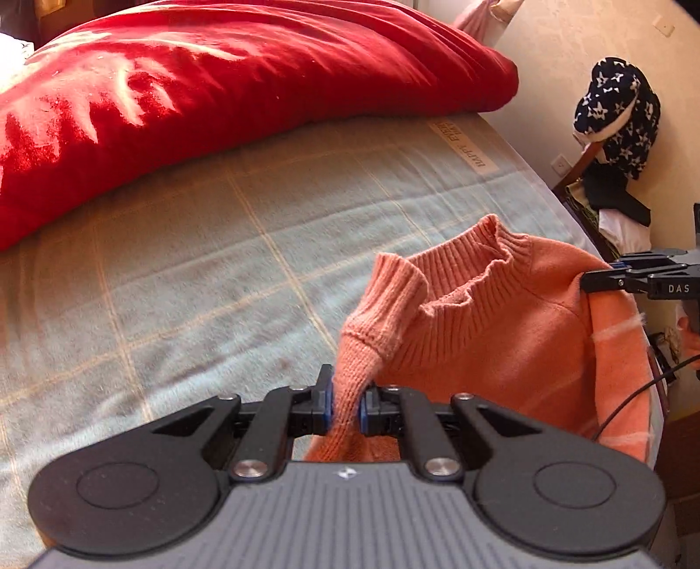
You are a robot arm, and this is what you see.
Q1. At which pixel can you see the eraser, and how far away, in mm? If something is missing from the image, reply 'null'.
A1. null

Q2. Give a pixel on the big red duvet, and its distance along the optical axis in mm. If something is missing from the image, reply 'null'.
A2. (219, 88), 257 millimeters

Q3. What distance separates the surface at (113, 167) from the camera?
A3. Around 230 millimeters.

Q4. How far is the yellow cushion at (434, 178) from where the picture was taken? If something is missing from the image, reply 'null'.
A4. null

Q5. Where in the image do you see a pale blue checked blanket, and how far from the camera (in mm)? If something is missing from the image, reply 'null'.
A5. (197, 272), 251 millimeters

